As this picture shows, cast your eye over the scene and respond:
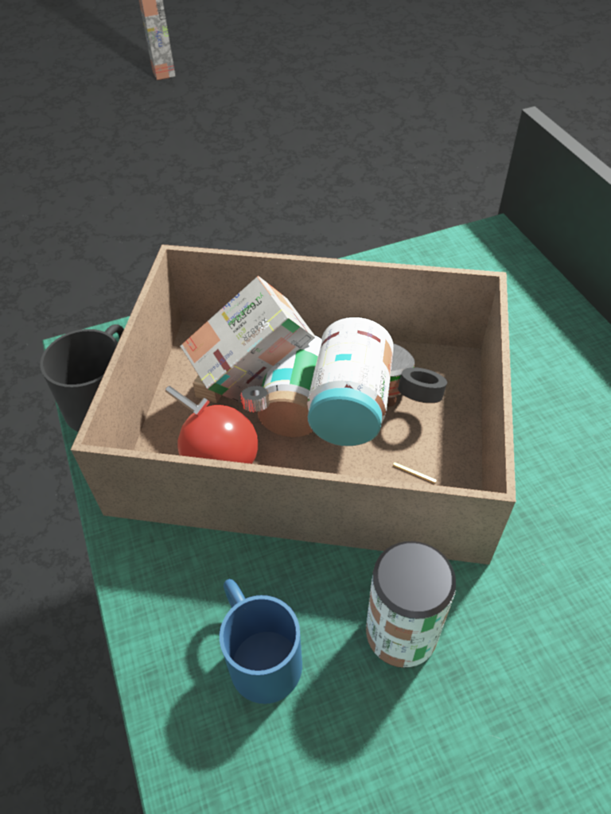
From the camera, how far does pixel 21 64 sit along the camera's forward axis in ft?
9.399

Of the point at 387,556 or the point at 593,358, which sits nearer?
the point at 387,556

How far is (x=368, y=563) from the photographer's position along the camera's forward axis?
2.252 feet

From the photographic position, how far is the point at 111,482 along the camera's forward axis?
0.670 m

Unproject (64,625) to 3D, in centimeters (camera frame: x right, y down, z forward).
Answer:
(-47.5, 43.0, 135.9)

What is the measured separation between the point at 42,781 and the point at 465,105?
97.89 inches

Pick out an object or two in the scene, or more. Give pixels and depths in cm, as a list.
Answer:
- gear [254,398]: 71.4 cm
- mug [261,645]: 63.3 cm

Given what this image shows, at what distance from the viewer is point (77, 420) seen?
30.55 inches

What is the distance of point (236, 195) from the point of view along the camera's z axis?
7.378ft

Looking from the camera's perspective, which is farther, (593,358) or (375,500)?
(593,358)

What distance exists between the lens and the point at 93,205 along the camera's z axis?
7.328ft

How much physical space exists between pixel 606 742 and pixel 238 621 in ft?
1.071

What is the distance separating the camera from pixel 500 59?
280.1 centimetres

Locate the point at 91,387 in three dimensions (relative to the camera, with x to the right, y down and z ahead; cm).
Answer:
(-22.8, -2.1, 73.6)

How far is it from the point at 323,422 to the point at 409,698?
25.9 cm

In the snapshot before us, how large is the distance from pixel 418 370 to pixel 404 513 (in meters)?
0.196

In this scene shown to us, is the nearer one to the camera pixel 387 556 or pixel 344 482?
pixel 387 556

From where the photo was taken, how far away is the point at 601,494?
0.730 metres
